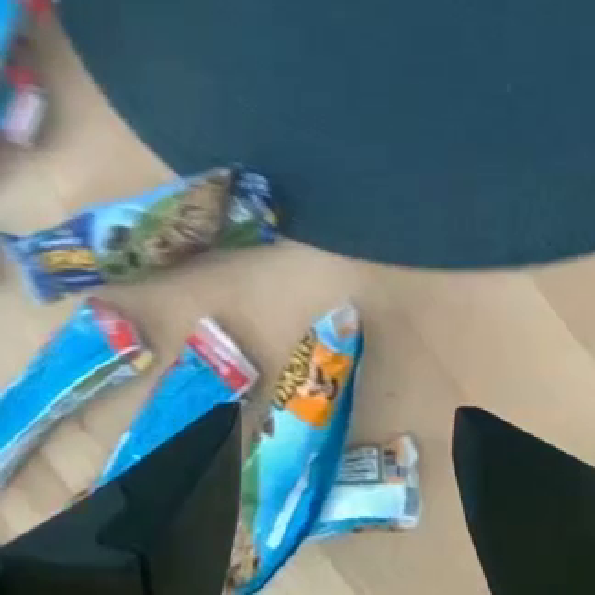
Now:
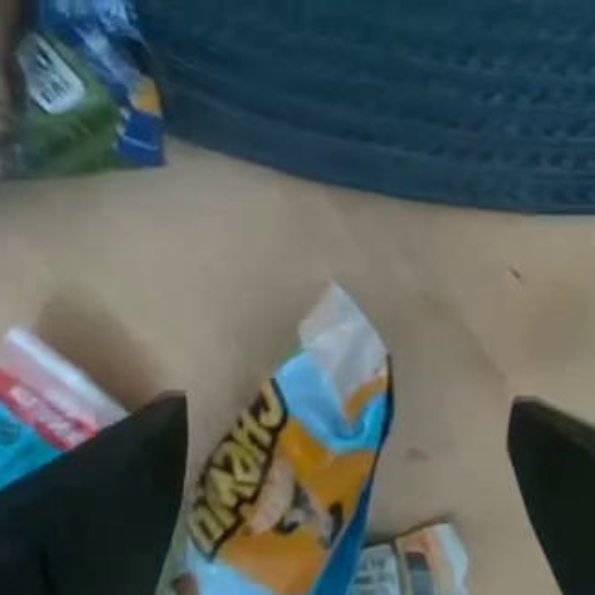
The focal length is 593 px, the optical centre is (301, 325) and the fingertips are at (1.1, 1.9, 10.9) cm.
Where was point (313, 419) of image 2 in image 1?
[325, 341]
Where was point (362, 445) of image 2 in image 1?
[345, 351]
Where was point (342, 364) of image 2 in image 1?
[337, 317]
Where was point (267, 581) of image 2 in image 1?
[304, 418]
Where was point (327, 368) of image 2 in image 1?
[334, 321]
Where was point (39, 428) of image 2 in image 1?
[209, 363]
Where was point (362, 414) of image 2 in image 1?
[345, 338]
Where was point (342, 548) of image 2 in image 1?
[338, 402]
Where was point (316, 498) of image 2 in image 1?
[326, 377]
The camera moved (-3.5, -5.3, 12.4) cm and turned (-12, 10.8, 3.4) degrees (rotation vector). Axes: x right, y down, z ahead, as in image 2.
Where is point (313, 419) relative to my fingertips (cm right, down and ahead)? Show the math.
Same point in image 1: (325, 341)
Lens distortion: small
With the camera's turn undone = (325, 341) rotated by (12, -10.8, -3.4) degrees = (209, 217)
Shift in y = 217 - 419 = -202 px
Pixels from centre = 217 - 325 = -108 px
Depth = (focal length · move down - pixels from centre · move ahead) / shift = (593 · (-5.3) - (-108) · 12.4) / (-202) = (-3142.9 - (-1339.2)) / (-202) = -1803.7 / (-202) = 8.9 cm
Right of the camera = (x - centre x) · depth / focal length = (313 - 301) · 8.9 / 593 = 0.2 cm
Down from the camera = (y - centre y) · depth / focal length = (419 - 325) · 8.9 / 593 = 1.4 cm
Offset = (right, down, depth) - fingertips = (0.2, 1.4, 8.9) - (1.1, 1.9, 10.9) = (-0.9, -0.5, -2.0) cm
Is that point where the fingertips would close? maybe
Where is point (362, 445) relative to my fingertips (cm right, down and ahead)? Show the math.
Same point in image 1: (345, 351)
Lens distortion: small
With the camera's turn undone = (345, 351) rotated by (12, -10.8, -3.4) degrees = (230, 226)
Shift in y = 226 - 445 = -219 px
Pixels from centre = 226 - 325 = -99 px
Depth = (focal length · move down - pixels from centre · move ahead) / shift = (593 · (-5.3) - (-99) · 12.4) / (-219) = (-3142.9 - (-1227.6)) / (-219) = -1915.3 / (-219) = 8.7 cm
Right of the camera = (x - centre x) · depth / focal length = (362 - 301) · 8.7 / 593 = 0.9 cm
Down from the camera = (y - centre y) · depth / focal length = (445 - 325) · 8.7 / 593 = 1.8 cm
Offset = (right, down, depth) - fingertips = (0.9, 1.8, 8.7) - (1.1, 1.9, 10.9) = (-0.2, -0.1, -2.2) cm
Is that point where the fingertips would close? yes
